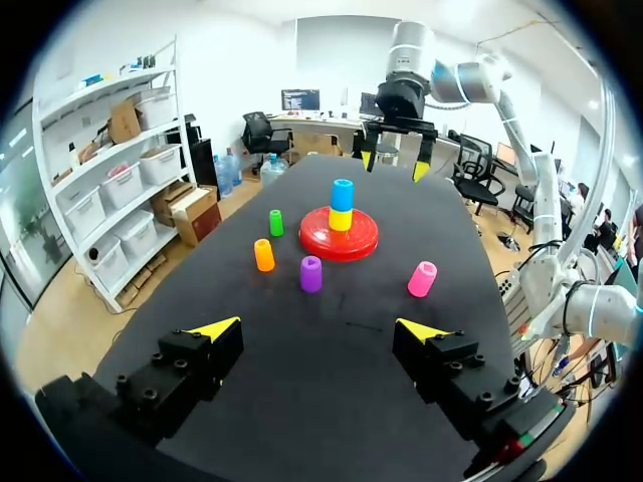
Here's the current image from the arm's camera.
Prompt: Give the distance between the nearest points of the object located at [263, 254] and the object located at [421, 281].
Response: 9.6 inches

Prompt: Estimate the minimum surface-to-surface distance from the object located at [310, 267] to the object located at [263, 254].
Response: 2.6 inches

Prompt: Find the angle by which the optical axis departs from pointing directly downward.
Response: 52°

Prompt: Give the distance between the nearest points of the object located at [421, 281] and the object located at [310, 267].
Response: 5.9 inches

